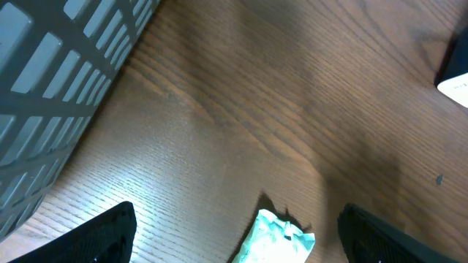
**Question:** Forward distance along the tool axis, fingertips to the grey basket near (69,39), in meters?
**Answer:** 0.043 meters.

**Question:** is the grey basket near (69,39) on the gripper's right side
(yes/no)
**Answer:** No.

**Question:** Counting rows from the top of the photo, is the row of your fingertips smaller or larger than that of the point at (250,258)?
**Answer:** Smaller.

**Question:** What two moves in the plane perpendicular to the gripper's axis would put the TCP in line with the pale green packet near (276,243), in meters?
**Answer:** 0.047 meters to the right, 0.158 meters down.

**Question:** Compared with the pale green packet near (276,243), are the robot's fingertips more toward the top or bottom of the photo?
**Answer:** Top.

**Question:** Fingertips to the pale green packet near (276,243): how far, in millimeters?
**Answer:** 199 millimeters.

